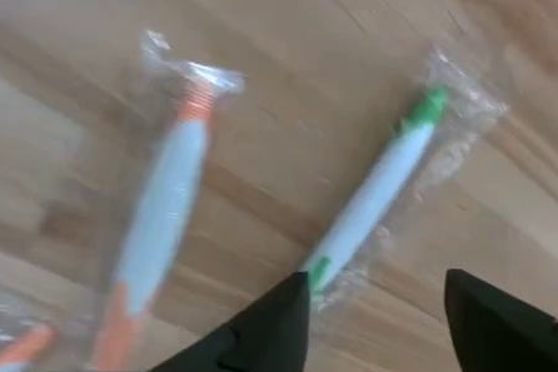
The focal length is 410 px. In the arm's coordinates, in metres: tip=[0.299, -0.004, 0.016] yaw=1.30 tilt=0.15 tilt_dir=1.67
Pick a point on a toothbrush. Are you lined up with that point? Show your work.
Toothbrush: at (372, 201)
Going straight down, the gripper lands at: (362, 250)
Gap right in the image ≈ 0.003 m
Gap up in the image ≈ 0.016 m
Image right, in the arm's axes = (cos(yaw), sin(yaw)) = (cos(1.30), sin(1.30)) = (0.267, 0.964)
Image up, in the arm's axes = (-sin(yaw), cos(yaw)) = (-0.964, 0.267)
Move = gap right × image right + gap up × image up = 0.003 × (0.267, 0.964) + 0.016 × (-0.964, 0.267) = (-0.015, 0.007) m
Goal = tip + move = (0.299, -0.004) + (-0.015, 0.007) = (0.284, 0.003) m
Distance to move = √((-0.015)² + 0.007²) = 0.017 m
Lined up (within 0.02 m)? 0.017 < 0.02, so yes
